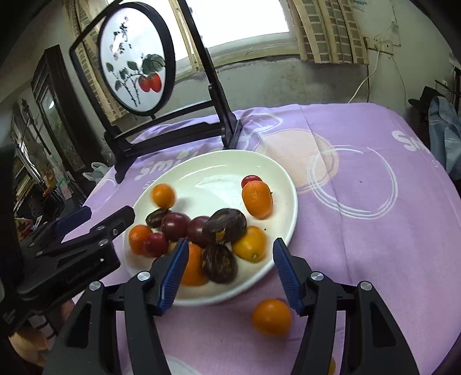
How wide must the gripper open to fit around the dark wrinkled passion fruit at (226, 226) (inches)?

1.5 inches

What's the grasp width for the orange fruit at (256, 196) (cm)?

3.4 centimeters

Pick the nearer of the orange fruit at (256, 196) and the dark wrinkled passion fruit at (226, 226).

the dark wrinkled passion fruit

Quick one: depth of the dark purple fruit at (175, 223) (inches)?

8.2 inches

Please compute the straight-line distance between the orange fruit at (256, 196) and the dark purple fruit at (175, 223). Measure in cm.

10.3 centimeters

